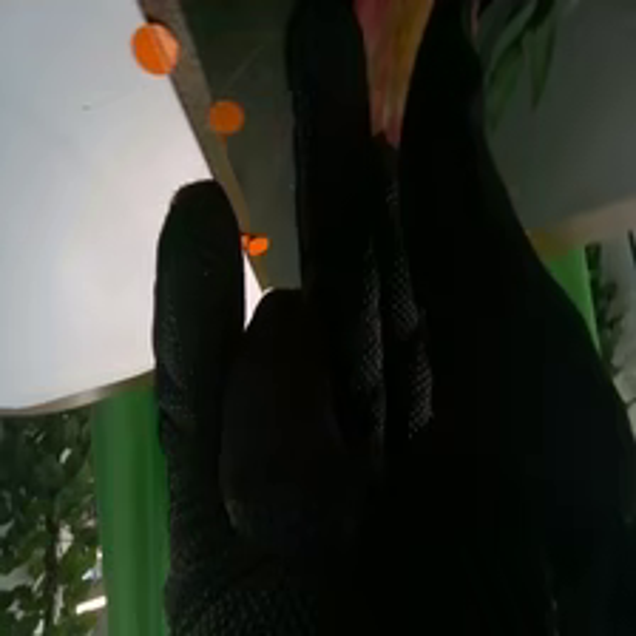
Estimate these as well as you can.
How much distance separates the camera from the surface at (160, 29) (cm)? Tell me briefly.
The surface at (160, 29) appears at a camera distance of 9 centimeters.
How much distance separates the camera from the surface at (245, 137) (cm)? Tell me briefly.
The surface at (245, 137) appears at a camera distance of 13 centimeters.
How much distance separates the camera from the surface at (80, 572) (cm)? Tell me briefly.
The surface at (80, 572) appears at a camera distance of 242 centimeters.
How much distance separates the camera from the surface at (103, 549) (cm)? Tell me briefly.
The surface at (103, 549) appears at a camera distance of 124 centimeters.
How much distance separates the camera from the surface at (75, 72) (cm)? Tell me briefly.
The surface at (75, 72) appears at a camera distance of 9 centimeters.
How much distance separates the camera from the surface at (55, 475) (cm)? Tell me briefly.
The surface at (55, 475) appears at a camera distance of 243 centimeters.
